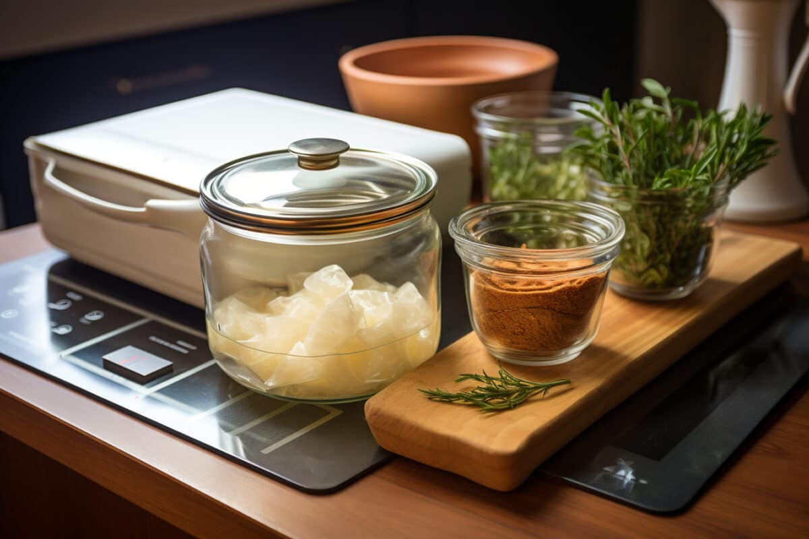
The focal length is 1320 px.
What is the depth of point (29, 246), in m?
0.967
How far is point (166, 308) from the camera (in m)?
0.851
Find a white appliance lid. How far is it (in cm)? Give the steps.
Pixel: (227, 137)
Edge pixels: (27, 143), (457, 137)
Span in pixels = sqrt((457 - 27)^2 + (143 - 137)^2) = 430 px
Actual span ≈ 29.2 cm
Depth = focal length * actual span / span in pixels = 1320 * 29.2 / 430 = 89.6 cm
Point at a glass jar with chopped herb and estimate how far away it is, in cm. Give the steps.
Pixel: (667, 182)
Edge pixels: (650, 299), (682, 100)
Span in pixels = sqrt((682 - 650)^2 + (299 - 100)^2) = 202 px
Actual span ≈ 12.1 cm
Depth = focal length * actual span / span in pixels = 1320 * 12.1 / 202 = 79.1 cm
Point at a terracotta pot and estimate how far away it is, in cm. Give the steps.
Pixel: (442, 79)
Edge pixels: (345, 87), (554, 69)
Span in pixels = sqrt((554 - 345)^2 + (87 - 69)^2) = 210 px
Actual span ≈ 16.7 cm
Depth = focal length * actual span / span in pixels = 1320 * 16.7 / 210 = 105.0 cm
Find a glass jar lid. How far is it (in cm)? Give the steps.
Pixel: (318, 188)
Edge pixels: (199, 193), (436, 183)
Span in pixels = sqrt((436 - 199)^2 + (193 - 183)^2) = 237 px
Actual span ≈ 12.8 cm
Depth = focal length * actual span / span in pixels = 1320 * 12.8 / 237 = 71.3 cm
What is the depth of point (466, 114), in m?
1.007
